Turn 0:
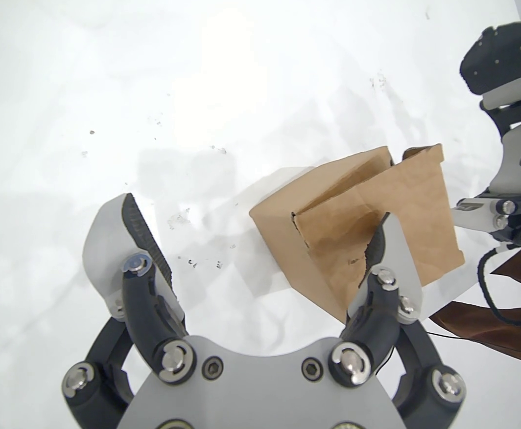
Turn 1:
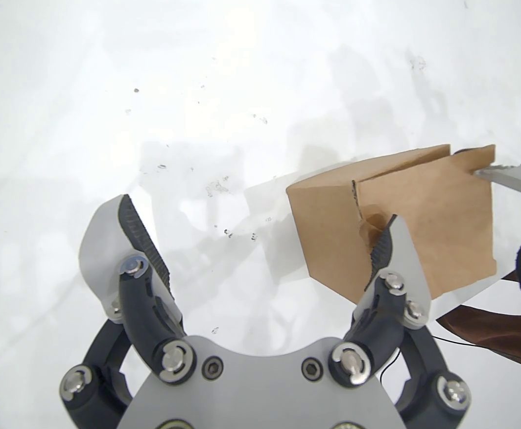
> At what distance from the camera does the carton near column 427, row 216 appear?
12.6 centimetres
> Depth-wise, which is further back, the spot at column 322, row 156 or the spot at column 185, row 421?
the spot at column 322, row 156
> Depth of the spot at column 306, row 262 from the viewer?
20.1 centimetres
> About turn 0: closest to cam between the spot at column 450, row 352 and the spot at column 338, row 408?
the spot at column 338, row 408
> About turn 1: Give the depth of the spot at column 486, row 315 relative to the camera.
80.0 centimetres
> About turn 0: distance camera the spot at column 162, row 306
7.9 centimetres
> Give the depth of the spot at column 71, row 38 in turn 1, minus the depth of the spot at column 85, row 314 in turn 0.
-2.5 centimetres
